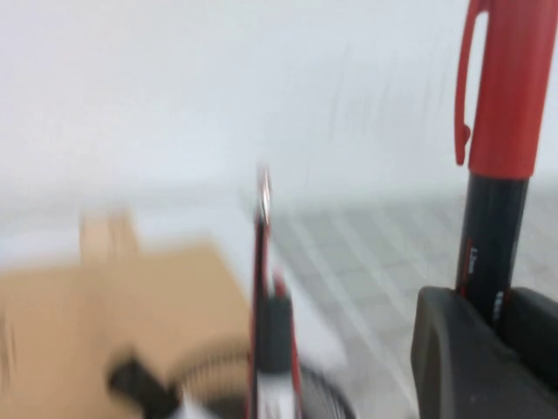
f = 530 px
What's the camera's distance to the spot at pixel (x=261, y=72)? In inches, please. 19.6 in
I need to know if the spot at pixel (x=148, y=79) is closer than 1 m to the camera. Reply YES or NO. YES
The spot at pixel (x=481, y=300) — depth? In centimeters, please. 10.8 cm
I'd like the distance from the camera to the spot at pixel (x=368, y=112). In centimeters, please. 55.8 cm
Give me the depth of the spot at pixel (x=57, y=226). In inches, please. 19.8 in
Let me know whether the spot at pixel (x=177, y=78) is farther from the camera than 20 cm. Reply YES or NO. YES
